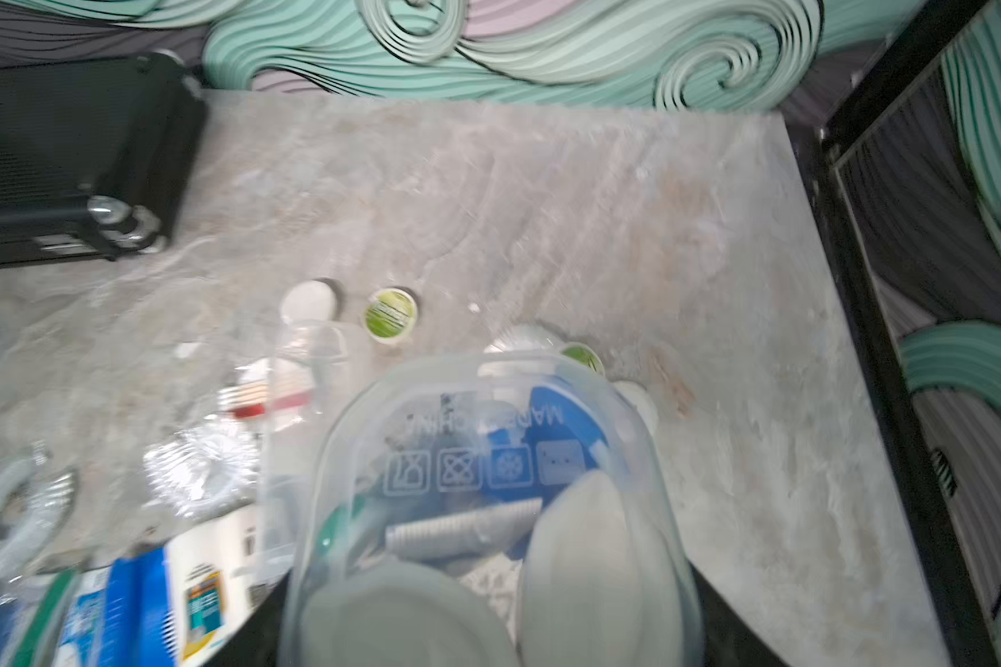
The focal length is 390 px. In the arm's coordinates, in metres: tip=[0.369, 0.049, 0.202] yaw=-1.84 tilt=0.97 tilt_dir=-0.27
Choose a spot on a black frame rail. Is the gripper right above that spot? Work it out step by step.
Black frame rail: pixel (880, 395)
Spot straight below the gripper: (490, 545)
Gap right in the picture ~ 0.323 m
Gap up in the picture ~ 0.103 m
Picture right, in the arm's axes = (cos(yaw), sin(yaw)) = (cos(-1.84), sin(-1.84)) = (-0.266, -0.964)
Picture up, in the arm's axes = (-sin(yaw), cos(yaw)) = (0.964, -0.266)
Move = gap right * picture right + gap up * picture up = 0.323 * (-0.266, -0.964) + 0.103 * (0.964, -0.266) = (0.013, -0.339) m
Target = tip + move = (0.369, 0.049) + (0.013, -0.339) = (0.382, -0.290) m
Distance to move = sqrt(0.013**2 + (-0.339)**2) = 0.339 m
Lined up (within 0.02 m)? 0.339 >= 0.02, so no
